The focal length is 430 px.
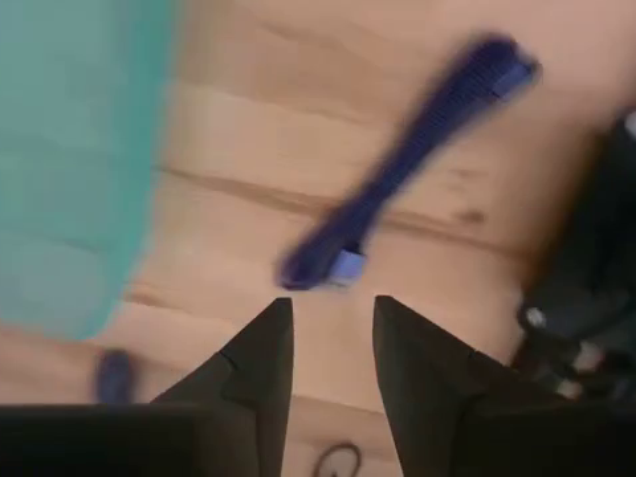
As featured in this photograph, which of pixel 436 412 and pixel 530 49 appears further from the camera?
pixel 530 49

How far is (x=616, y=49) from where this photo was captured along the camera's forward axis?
0.209 metres

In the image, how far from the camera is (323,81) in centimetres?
21.4

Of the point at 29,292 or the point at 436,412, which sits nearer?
the point at 436,412

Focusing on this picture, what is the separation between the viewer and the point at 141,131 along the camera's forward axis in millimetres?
221

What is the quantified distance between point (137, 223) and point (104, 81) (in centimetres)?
7.7

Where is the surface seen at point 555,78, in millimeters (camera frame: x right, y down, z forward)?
(115, -77, 214)

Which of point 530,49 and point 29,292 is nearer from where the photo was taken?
point 530,49

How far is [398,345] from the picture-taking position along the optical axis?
0.086 meters

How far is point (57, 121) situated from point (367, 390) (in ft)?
0.809

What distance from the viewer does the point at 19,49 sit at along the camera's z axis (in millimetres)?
206

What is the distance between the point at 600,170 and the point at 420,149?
0.085 metres

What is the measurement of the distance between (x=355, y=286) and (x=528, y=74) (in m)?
0.140

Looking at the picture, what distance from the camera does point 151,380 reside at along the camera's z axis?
0.287 metres

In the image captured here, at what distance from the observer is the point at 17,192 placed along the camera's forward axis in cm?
23.3

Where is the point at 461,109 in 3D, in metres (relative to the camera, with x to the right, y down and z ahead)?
(0.069, -0.062, 0.211)

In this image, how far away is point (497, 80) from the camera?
0.205 meters
